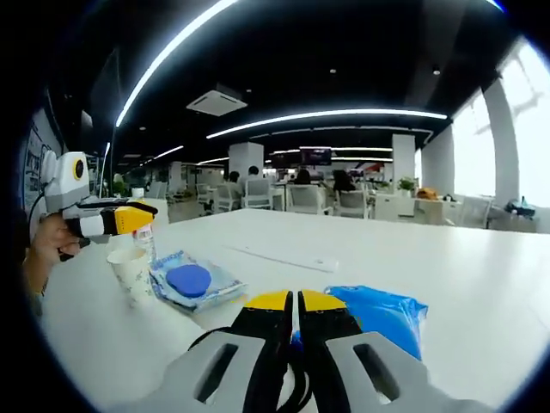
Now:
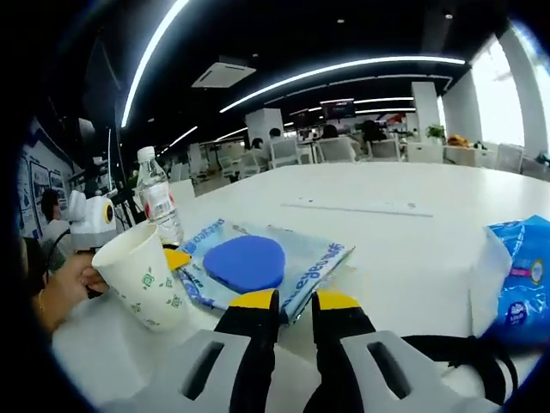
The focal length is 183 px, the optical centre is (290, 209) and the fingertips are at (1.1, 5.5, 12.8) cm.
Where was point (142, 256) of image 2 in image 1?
[137, 265]
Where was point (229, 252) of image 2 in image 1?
[182, 272]
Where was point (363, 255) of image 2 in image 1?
[255, 290]
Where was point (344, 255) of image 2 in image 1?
[238, 287]
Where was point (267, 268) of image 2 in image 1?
[199, 285]
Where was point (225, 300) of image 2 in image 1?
[174, 297]
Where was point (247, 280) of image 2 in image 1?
[187, 290]
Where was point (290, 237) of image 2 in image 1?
[216, 271]
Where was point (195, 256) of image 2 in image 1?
[161, 270]
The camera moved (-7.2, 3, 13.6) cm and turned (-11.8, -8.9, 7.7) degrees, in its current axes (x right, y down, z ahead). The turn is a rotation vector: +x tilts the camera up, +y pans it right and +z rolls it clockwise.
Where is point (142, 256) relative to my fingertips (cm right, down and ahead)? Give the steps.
In image 1: (137, 265)
Lens distortion: too large to triangulate
Depth ≈ 9.5 cm
Right of the camera ≈ -10.5 cm
Down from the camera ≈ 3.3 cm
From the fingertips = (right, down, depth) − fingertips = (-10.5, 3.3, 9.5) − (1.1, 5.5, 12.8) = (-11.6, -2.2, -3.3) cm
Between the fingers? no
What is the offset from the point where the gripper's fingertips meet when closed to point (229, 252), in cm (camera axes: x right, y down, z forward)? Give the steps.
In image 1: (182, 272)
Lens distortion: too large to triangulate
Depth ≈ 20.0 cm
Right of the camera ≈ -7.1 cm
Down from the camera ≈ 5.0 cm
From the fingertips = (right, down, depth) − fingertips = (-7.1, 5.0, 20.0) − (1.1, 5.5, 12.8) = (-8.2, -0.5, 7.2) cm
Between the fingers? no
